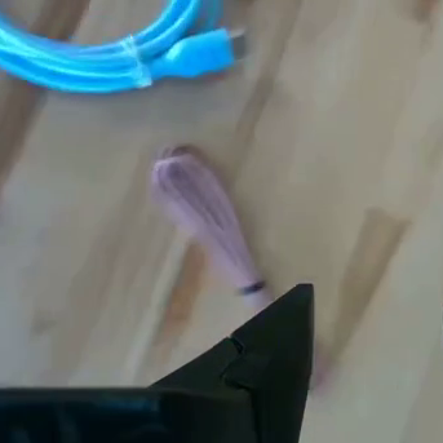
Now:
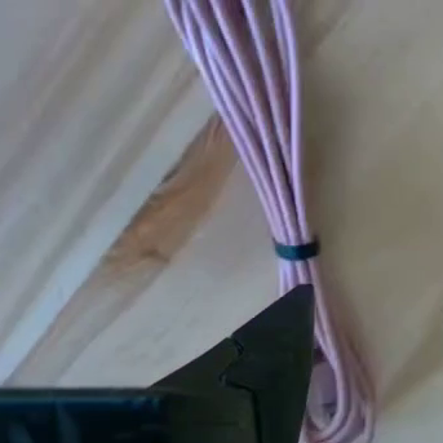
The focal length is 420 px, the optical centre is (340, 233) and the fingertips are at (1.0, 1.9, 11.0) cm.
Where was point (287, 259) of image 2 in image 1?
[249, 293]
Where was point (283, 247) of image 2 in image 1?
[245, 287]
